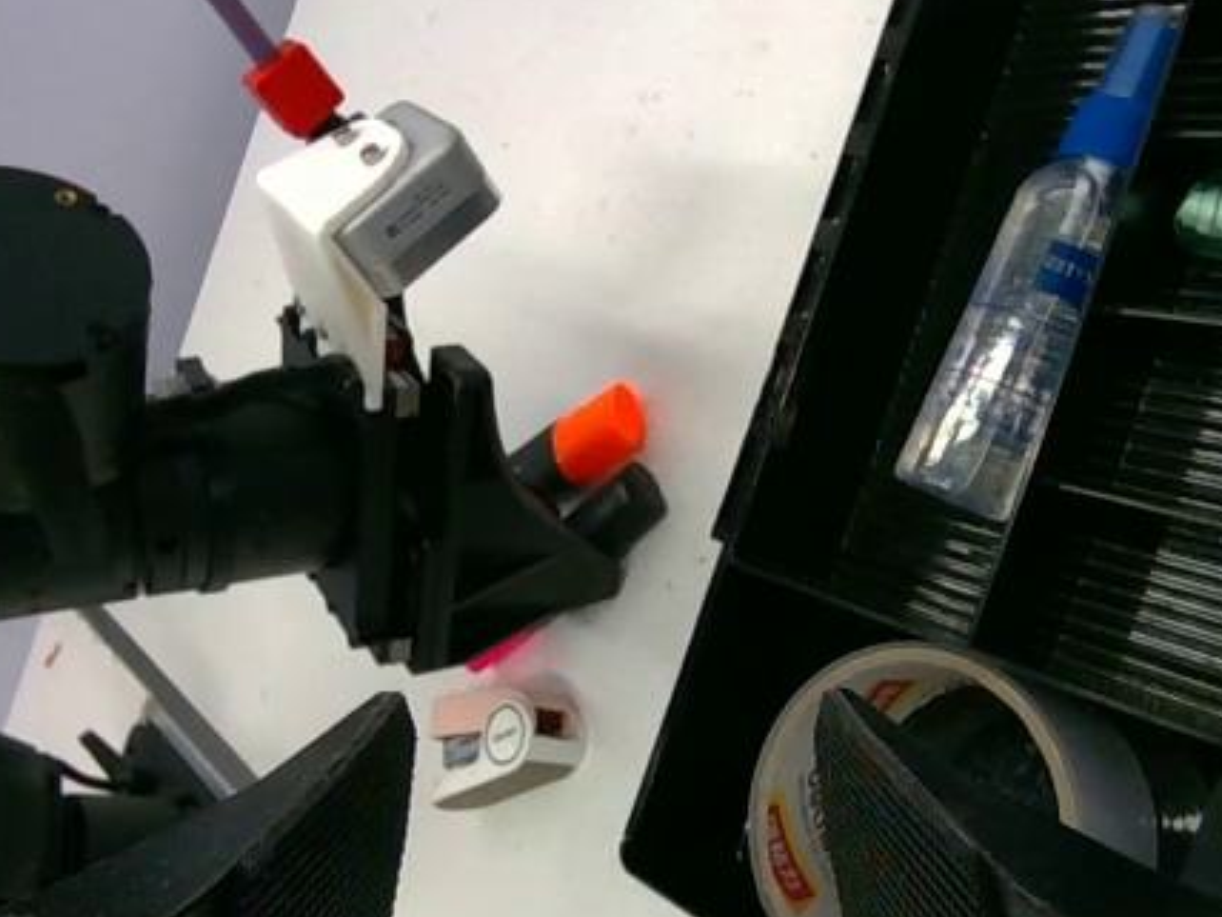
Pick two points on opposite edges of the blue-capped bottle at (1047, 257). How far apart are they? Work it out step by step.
True span ≈ 13.0 cm
Edges: (950, 501), (1146, 10)
Span in the image = √((1146 − 950)² + (501 − 10)²) = 529 px
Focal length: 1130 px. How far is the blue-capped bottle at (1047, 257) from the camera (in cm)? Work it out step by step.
Distance = focal length × true span ÷ span in the image = 1130 × 13.0 ÷ 529 = 27.8 cm
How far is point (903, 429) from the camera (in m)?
0.33
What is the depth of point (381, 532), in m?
0.32
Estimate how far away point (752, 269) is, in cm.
38.7
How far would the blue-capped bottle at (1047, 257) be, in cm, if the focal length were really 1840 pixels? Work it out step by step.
Distance = focal length × true span ÷ span in the image = 1840 × 13.0 ÷ 529 = 45.2 cm
